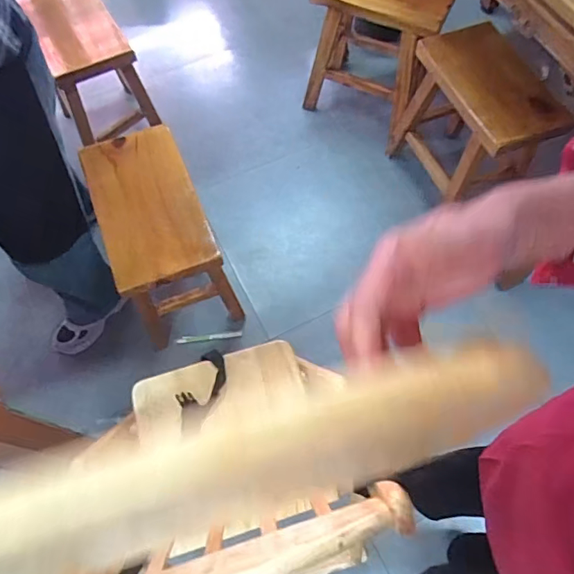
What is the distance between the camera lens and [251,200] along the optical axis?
1581 mm

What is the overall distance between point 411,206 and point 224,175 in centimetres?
63.3

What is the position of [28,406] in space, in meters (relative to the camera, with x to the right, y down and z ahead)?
(-0.713, 0.326, 1.316)

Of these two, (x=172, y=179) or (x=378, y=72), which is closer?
(x=172, y=179)

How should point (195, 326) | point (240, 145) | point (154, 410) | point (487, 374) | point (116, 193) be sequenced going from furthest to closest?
point (240, 145)
point (195, 326)
point (116, 193)
point (154, 410)
point (487, 374)

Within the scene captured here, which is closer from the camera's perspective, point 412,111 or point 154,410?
point 154,410

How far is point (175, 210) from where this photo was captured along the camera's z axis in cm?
108.9

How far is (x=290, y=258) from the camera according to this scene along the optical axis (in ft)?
4.932

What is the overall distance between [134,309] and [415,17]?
3.808ft

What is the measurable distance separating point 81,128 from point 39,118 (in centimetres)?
62.9

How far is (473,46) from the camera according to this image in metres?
1.284

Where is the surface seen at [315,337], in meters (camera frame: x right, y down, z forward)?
(0.081, 0.140, 1.360)

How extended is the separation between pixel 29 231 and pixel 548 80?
180.1 cm

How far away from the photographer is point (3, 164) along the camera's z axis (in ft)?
2.916

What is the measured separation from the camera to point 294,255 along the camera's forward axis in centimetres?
150.9

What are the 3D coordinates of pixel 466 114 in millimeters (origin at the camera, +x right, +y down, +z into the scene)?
(458, -444, 1216)

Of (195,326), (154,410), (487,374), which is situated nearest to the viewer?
(487,374)

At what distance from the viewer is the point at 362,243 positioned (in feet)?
4.955

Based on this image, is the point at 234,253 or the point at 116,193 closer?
the point at 116,193

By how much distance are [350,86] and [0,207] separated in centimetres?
118.5

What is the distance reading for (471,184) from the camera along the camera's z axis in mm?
1368

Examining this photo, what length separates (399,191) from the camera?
161.7 centimetres

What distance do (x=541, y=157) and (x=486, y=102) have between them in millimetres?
277
